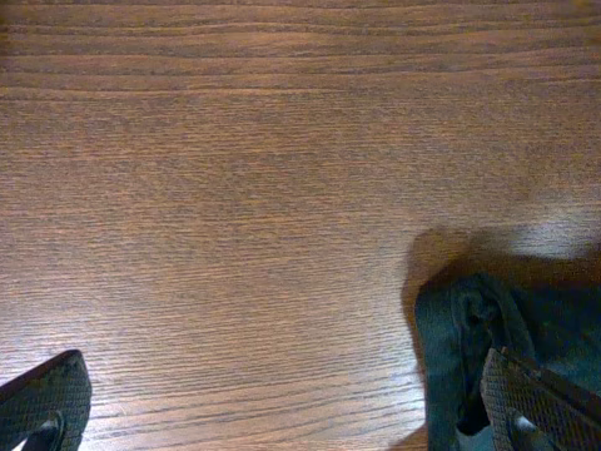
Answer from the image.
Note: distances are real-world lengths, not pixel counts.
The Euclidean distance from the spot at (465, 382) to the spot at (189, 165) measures 15.6 centimeters.
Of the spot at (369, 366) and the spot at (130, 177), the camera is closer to the spot at (130, 177).
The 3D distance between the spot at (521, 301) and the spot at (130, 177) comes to 18.4 centimeters.
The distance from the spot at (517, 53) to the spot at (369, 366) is 15.4 centimeters.
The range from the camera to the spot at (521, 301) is 19.0 centimeters.
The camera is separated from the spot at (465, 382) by 18.6 centimeters.
